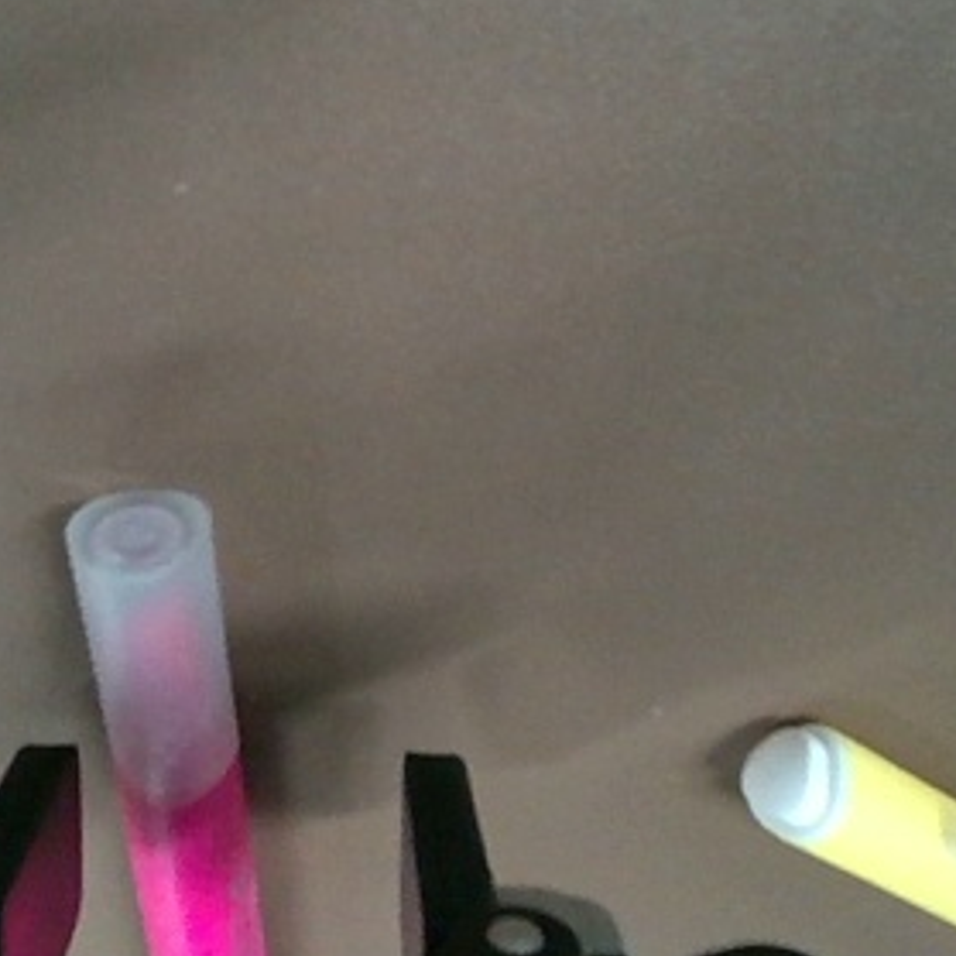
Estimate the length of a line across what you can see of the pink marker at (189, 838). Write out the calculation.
Physical size: about 1.6 cm
Endpoints: (127, 847), (252, 831)
Size in pixels = sqrt((252 - 127)^2 + (847 - 831)^2) = 126 px
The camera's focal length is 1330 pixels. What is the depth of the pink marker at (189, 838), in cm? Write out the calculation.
Distance from the camera = focal length * physical size / size in pixels = 1330 * 1.6 / 126 = 16.9 cm
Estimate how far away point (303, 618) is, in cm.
15.7
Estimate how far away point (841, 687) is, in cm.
16.9
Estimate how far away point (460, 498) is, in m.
0.15
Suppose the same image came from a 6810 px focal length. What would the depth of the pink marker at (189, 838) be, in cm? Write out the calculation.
Distance from the camera = focal length * physical size / size in pixels = 6810 * 1.6 / 126 = 86.5 cm
